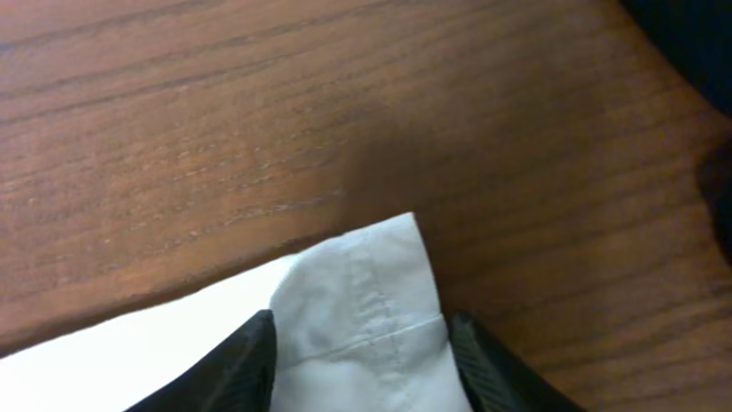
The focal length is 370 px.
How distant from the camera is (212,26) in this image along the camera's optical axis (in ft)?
0.40

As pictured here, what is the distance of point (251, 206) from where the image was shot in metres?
0.11

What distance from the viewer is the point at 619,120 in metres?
0.10

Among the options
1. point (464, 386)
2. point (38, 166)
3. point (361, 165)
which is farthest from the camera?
point (38, 166)

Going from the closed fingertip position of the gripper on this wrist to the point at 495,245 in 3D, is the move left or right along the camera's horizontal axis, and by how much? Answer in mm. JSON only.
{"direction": "right", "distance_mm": 36}

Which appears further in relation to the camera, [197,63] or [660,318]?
[197,63]

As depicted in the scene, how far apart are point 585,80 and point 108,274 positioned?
155mm

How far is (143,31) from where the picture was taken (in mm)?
128

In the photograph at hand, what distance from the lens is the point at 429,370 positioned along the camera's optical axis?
93mm

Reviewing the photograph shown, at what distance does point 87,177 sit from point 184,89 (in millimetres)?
46

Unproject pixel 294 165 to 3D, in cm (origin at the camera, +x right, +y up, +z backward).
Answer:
(-2.0, 1.2, -11.2)

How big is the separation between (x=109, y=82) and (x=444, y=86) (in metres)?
0.12

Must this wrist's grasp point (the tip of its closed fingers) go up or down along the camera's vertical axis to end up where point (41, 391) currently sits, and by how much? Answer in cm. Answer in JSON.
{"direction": "down", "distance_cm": 2.5}

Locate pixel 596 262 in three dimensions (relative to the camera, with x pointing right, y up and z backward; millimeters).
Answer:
(60, -15, -94)

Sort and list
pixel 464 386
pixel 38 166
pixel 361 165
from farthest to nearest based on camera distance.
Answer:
pixel 38 166 > pixel 361 165 > pixel 464 386

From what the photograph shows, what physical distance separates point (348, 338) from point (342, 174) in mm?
45

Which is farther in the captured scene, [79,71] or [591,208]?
[79,71]

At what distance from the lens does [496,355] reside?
0.07 m

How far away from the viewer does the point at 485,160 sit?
0.335 ft

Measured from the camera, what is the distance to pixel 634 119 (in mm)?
96

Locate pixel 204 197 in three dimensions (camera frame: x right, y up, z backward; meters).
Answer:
(-0.050, 0.002, -0.116)

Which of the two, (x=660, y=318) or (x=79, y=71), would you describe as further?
(x=79, y=71)

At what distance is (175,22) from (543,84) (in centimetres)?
12.0

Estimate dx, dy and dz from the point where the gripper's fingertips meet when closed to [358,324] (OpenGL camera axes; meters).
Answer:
(-0.001, 0.003, -0.002)

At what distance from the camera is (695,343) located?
8.8 cm

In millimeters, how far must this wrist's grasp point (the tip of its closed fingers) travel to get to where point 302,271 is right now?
24
